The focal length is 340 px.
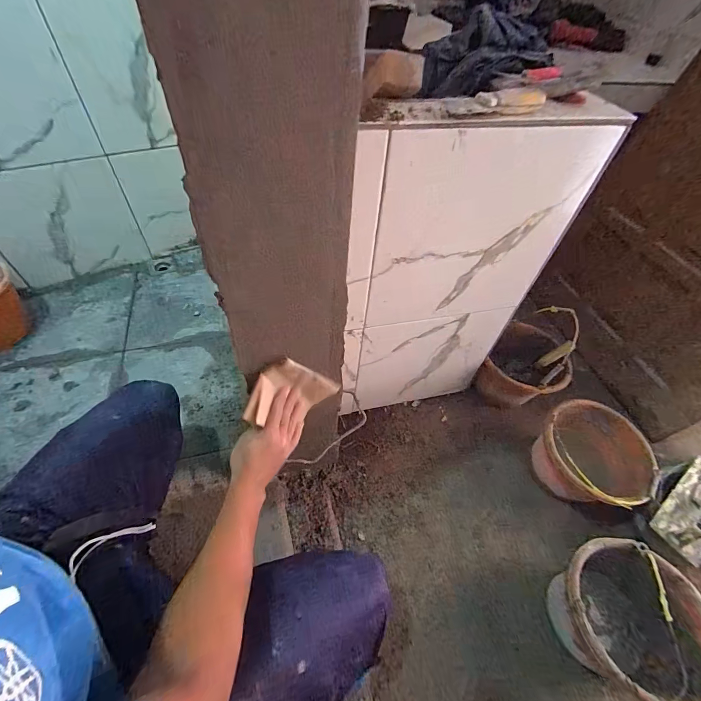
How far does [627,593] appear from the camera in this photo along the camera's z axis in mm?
823

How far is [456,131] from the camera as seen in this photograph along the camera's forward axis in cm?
48.8

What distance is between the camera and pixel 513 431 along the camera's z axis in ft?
3.723

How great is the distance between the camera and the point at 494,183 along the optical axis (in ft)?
1.879

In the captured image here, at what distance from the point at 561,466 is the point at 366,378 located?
55.3 cm

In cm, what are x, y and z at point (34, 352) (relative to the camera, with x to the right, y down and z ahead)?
(-97.5, 0.7, 105.3)

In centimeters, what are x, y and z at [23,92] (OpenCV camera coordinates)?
(-89.0, -70.3, 92.9)

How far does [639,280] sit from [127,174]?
1.819 meters

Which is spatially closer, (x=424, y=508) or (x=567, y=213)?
(x=567, y=213)

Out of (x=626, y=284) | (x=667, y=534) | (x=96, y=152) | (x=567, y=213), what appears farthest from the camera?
(x=626, y=284)

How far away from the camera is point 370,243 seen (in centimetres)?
59.9

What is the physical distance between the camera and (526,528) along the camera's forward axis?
974 mm

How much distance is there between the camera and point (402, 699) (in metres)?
0.710

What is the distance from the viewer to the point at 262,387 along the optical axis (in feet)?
1.664

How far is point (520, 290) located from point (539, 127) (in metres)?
0.360

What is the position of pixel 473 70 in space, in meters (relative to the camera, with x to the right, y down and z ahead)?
(0.249, -0.567, 0.690)

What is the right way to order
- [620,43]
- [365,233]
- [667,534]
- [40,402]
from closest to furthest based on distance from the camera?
[365,233] → [667,534] → [40,402] → [620,43]

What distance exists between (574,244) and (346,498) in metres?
1.295

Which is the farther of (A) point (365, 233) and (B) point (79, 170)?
(B) point (79, 170)

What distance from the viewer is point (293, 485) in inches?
35.42

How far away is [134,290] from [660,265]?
6.129 feet

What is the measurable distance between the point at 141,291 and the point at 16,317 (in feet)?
1.275

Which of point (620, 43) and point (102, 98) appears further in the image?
point (620, 43)
